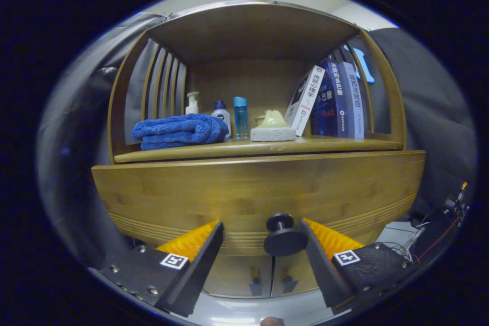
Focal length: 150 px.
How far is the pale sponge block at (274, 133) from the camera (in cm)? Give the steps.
Physical span ≈ 6.8 cm
Edge pixels: (250, 134), (295, 133)
Span in pixels = √((295 - 250)² + (134 - 133)²) = 45 px
Distance from the camera = focal length · physical span / span in pixels = 150 · 6.8 / 45 = 22.7 cm
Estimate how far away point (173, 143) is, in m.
0.228
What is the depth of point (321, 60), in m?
0.425
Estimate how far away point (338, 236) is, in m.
0.100
